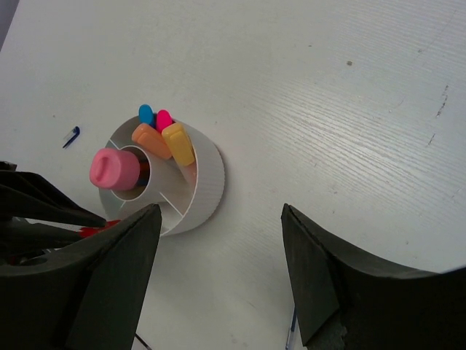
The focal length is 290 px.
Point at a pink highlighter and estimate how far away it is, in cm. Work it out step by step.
Location: (113, 168)
Endpoints: (91, 166), (139, 173)
Size in pixels = sqrt((139 - 91)^2 + (173 - 166)^2) = 49 px
Actual size: about 4.7 cm
Distance = focal length * actual size / size in pixels = 290 * 4.7 / 49 = 27.8 cm
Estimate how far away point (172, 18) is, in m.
0.452
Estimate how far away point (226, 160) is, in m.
0.398
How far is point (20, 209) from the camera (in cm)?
20.4
